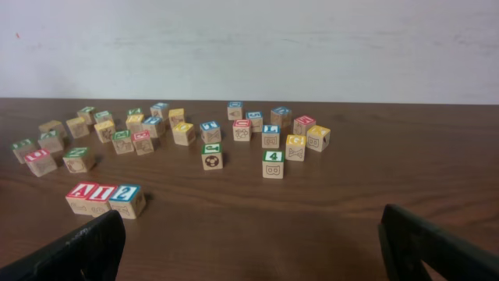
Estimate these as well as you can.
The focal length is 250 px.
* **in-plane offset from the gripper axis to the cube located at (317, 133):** Right 11.5 cm, down 9.4 cm.
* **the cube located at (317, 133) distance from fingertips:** 34.9 cm.
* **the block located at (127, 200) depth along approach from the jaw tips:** 17.2 cm.
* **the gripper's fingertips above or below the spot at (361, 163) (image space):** Below.
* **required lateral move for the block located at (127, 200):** Left.
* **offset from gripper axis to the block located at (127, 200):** Left 14.5 cm, down 12.1 cm.
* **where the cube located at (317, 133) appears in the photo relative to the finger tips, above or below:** Above.
